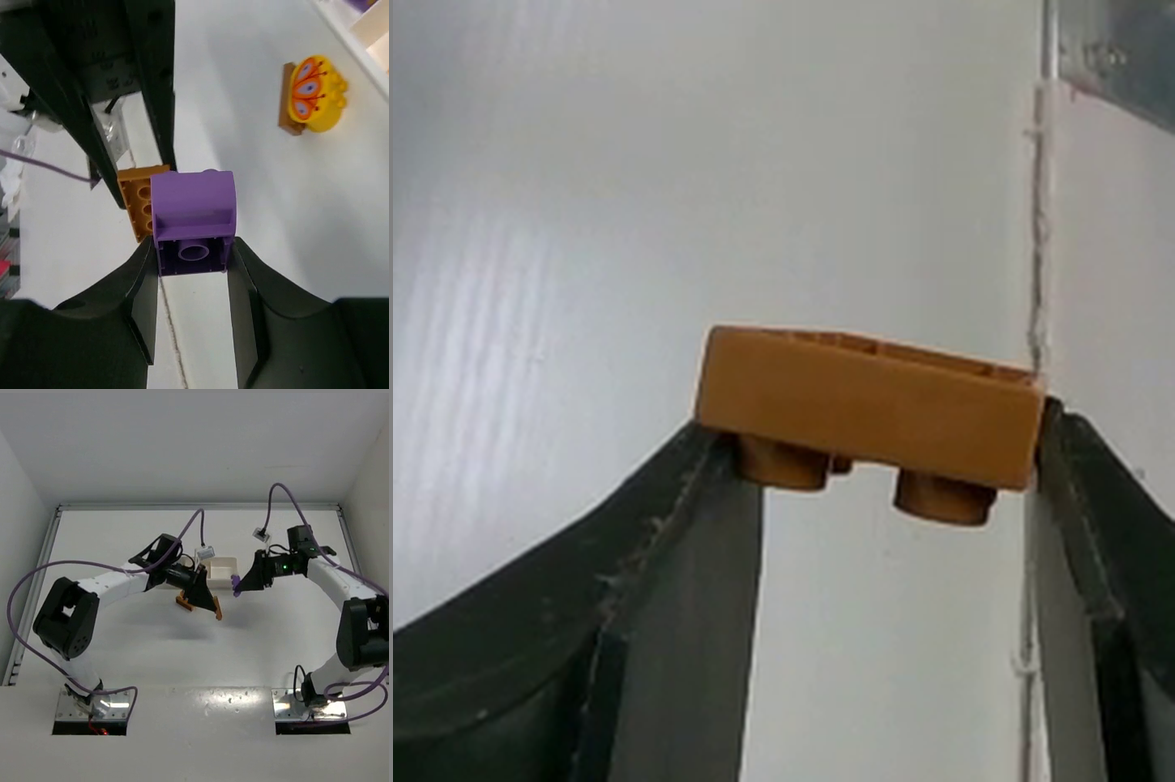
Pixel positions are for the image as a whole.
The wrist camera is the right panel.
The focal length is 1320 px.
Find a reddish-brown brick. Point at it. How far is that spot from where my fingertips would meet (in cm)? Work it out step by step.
Where the fingertips would meet: at (896, 445), depth ≈ 14.9 cm
Reddish-brown brick: at (871, 411), depth ≈ 12.1 cm
Ahead = object depth - fingertip depth = 12.1 - 14.9 = -2.8 cm
Right of the fingertips ≈ -0.1 cm
Down from the fingertips ≈ -0.7 cm
Distance = √(ahead² + right² + down²) = √((-2.8)² + (-0.1)² + (-0.7)²) = 2.9 cm
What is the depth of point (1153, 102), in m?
0.459
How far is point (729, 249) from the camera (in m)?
0.325
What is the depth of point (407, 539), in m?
0.257
